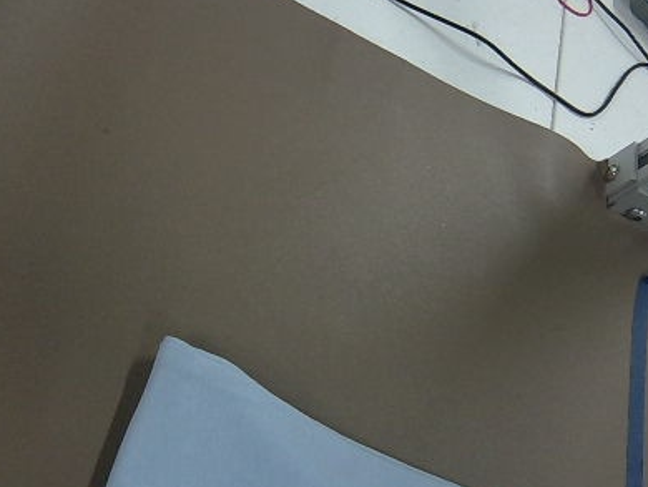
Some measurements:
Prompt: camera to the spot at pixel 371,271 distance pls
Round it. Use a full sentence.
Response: The distance from the camera to the spot at pixel 371,271 comes out to 0.34 m.

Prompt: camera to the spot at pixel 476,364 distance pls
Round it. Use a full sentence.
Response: The distance from the camera to the spot at pixel 476,364 comes out to 0.35 m.

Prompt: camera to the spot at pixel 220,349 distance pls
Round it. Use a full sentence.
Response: The distance from the camera to the spot at pixel 220,349 comes out to 0.30 m.

